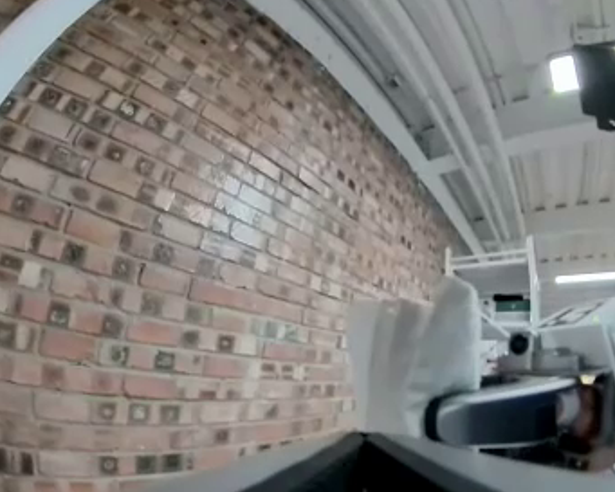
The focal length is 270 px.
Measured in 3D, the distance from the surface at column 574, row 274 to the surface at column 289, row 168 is 3.8 m.
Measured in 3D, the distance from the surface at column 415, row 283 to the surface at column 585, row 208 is 2.3 m.
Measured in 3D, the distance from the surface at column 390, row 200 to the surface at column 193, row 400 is 1.3 m.
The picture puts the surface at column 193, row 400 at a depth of 0.6 m.
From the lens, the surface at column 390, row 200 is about 1.4 m away.
